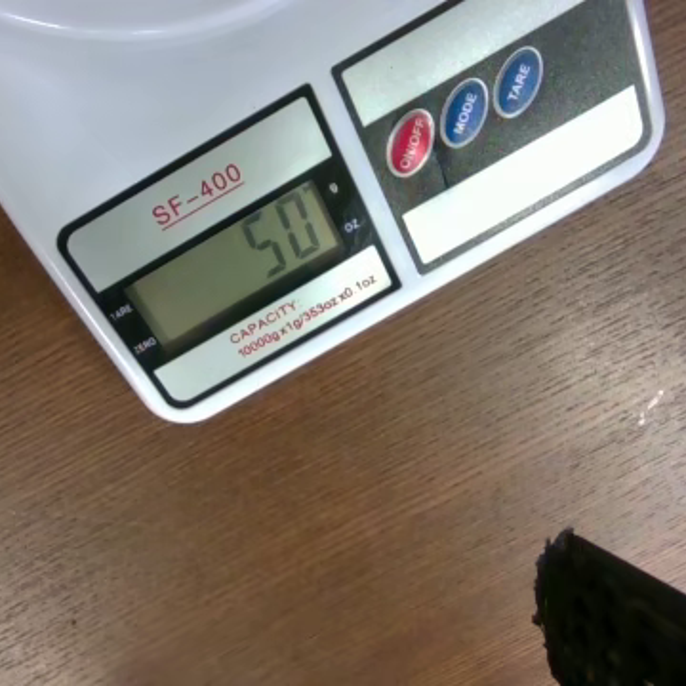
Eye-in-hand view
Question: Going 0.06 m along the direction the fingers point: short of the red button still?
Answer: Yes

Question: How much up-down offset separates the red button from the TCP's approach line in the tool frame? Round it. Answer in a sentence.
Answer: In the gripper frame, the vertical correction needed to align with the red button is 0.05 m up.

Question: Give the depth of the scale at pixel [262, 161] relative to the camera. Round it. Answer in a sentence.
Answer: The camera sees the scale at a depth of 0.14 m.

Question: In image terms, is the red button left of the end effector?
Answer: No

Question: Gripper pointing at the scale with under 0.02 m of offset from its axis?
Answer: No

